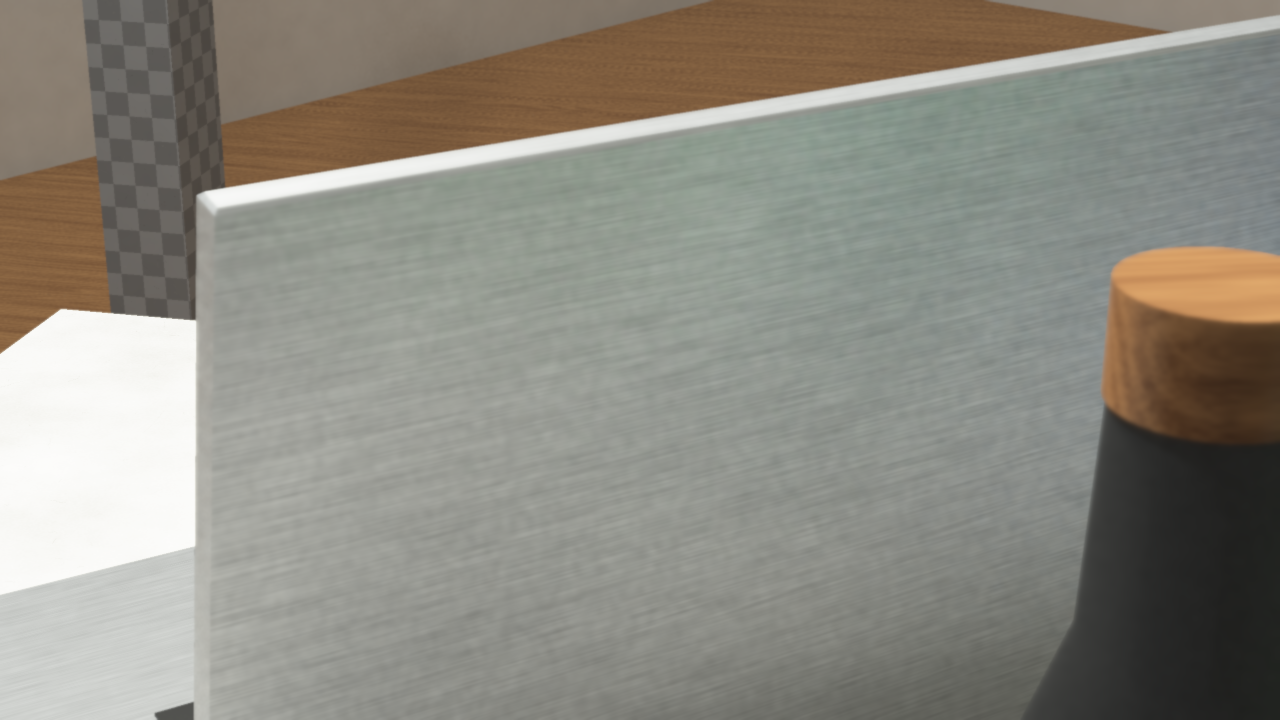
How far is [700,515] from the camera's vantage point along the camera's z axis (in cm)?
47.4

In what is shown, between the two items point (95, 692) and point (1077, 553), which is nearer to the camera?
point (1077, 553)

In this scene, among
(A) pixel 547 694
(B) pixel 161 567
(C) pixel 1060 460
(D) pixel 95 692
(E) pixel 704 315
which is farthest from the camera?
(B) pixel 161 567

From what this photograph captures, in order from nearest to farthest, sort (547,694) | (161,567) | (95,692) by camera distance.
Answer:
1. (547,694)
2. (95,692)
3. (161,567)

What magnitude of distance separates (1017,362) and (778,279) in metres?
0.084

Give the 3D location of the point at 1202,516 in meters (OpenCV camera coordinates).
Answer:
(0.075, 0.021, 0.287)

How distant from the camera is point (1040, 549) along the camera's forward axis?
21.70 inches

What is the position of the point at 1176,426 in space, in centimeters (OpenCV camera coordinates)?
(7.0, 0.9, 28.4)

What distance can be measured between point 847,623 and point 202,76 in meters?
1.813

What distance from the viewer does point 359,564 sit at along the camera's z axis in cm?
42.7

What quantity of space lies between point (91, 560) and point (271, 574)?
0.324m

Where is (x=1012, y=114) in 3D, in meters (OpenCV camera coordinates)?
(0.080, -0.052, 0.463)

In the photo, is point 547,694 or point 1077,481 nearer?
point 547,694

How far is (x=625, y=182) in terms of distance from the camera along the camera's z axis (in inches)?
16.29

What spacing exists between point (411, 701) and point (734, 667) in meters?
0.088

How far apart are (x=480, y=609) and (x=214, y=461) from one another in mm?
80

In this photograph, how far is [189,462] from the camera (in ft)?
2.600

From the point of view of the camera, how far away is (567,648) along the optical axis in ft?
1.552

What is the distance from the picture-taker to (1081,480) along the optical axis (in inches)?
21.47

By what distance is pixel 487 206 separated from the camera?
15.70 inches

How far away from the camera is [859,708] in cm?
54.4

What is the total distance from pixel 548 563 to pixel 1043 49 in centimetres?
406.1

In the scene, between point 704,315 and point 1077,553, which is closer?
point 704,315
